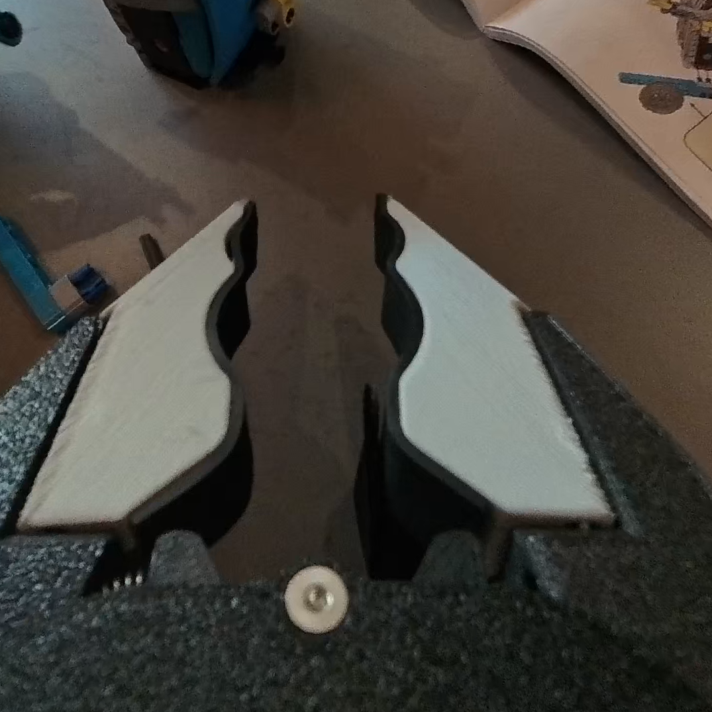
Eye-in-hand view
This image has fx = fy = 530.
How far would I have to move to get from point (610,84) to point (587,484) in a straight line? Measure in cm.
17 centimeters
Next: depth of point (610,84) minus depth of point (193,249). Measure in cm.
8 centimeters
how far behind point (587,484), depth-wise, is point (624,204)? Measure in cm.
12 centimeters
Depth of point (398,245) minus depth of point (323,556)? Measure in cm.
-6 centimeters
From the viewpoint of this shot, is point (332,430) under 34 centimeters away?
Yes
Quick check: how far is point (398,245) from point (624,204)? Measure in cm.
12 centimeters
